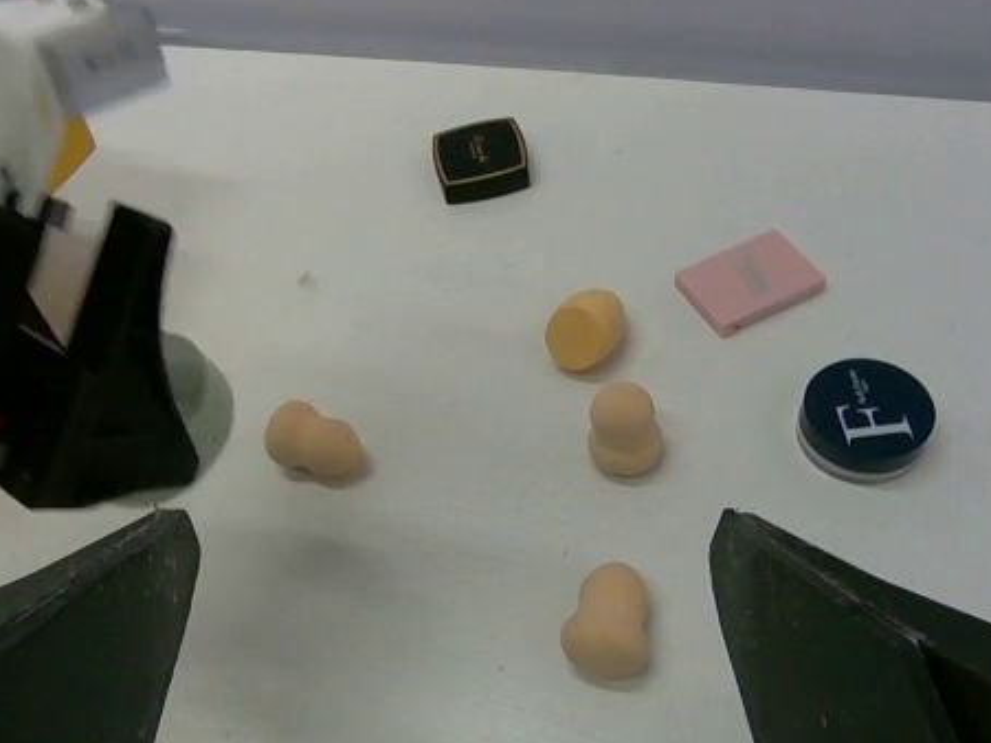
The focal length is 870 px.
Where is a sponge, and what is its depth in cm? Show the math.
Position in the image: (607, 620)
Edge pixels: (605, 566), (605, 682)
Span in pixels = 682 - 566 = 116 px
True span ≈ 5.3 cm
Distance from the camera = focal length * true span / span in pixels = 870 * 5.3 / 116 = 39.8 cm
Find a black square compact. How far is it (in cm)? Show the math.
Position in the image: (480, 159)
Edge pixels: (435, 172), (529, 149)
Span in pixels = sqrt((529 - 435)^2 + (172 - 149)^2) = 97 px
True span ≈ 6.8 cm
Distance from the camera = focal length * true span / span in pixels = 870 * 6.8 / 97 = 61.0 cm
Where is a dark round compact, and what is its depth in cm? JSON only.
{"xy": [869, 418], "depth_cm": 43.4}
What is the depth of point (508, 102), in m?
0.680
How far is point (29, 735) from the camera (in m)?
0.094
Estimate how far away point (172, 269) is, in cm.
63.2
